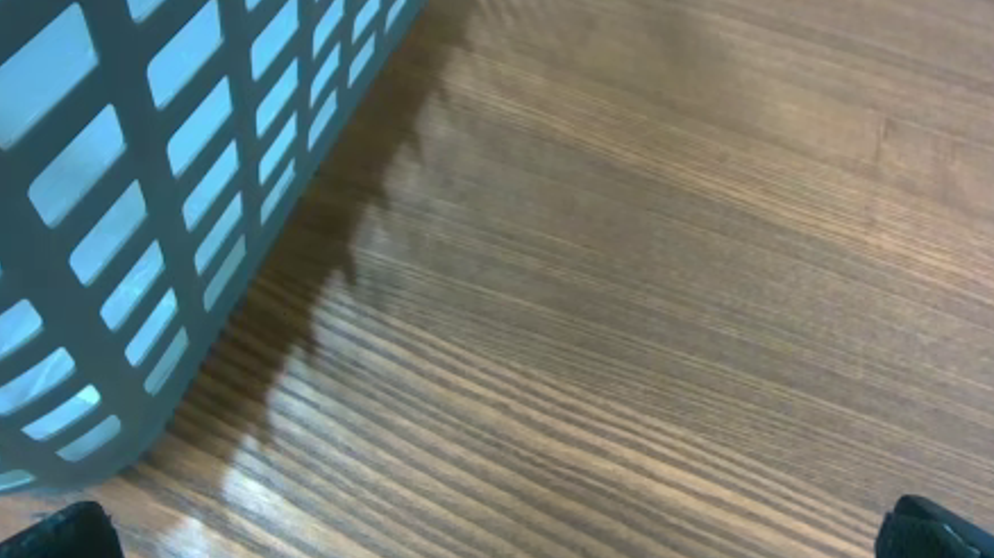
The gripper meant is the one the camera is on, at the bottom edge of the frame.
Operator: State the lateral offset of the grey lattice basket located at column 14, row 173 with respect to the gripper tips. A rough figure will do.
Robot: Left by 8 centimeters
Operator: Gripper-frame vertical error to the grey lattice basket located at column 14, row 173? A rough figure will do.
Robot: Up by 3 centimeters
